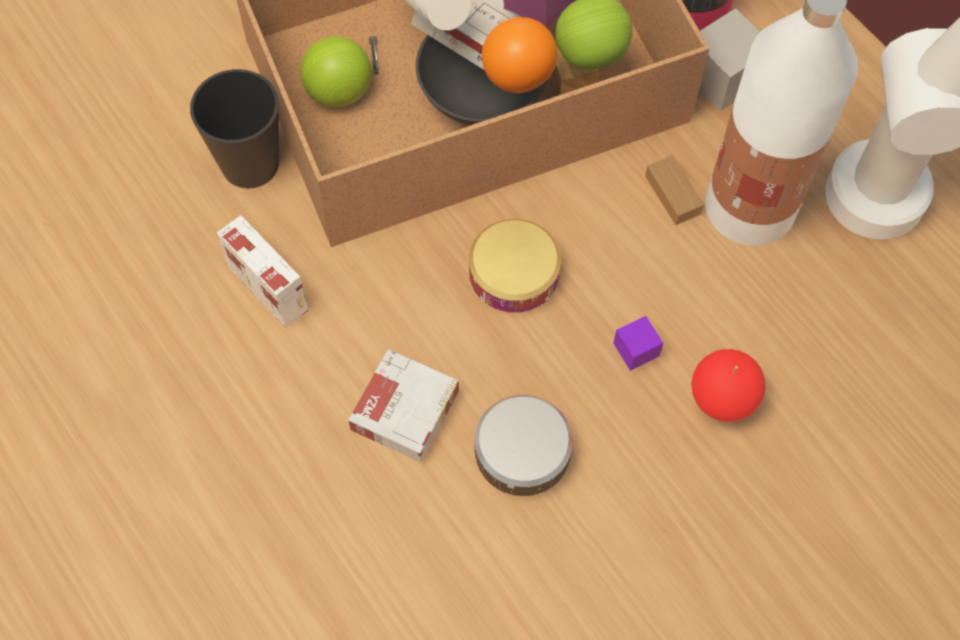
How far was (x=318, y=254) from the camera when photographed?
50.86 inches

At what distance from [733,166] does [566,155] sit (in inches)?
7.09

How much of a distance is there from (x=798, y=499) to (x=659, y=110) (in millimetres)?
394

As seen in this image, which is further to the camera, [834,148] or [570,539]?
[834,148]

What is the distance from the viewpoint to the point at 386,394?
1202mm

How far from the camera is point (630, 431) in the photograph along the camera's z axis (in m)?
1.217

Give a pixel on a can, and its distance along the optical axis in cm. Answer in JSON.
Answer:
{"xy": [514, 265], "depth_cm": 124.9}

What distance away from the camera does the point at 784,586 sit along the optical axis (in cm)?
115.8

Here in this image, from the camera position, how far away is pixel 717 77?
4.366ft

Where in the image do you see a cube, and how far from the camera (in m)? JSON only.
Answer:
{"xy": [638, 343], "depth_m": 1.220}

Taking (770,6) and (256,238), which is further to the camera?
(770,6)

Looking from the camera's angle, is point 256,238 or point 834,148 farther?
point 834,148

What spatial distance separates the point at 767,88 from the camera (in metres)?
1.094

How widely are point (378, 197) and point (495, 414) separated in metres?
0.231

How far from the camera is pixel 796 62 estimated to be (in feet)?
3.511

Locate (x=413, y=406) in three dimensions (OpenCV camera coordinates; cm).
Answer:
(-5.8, 7.6, 119.8)

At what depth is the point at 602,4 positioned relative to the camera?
4.119 feet

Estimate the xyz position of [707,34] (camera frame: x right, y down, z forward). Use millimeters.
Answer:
(223, -279, 1332)

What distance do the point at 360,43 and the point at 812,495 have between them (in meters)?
0.634
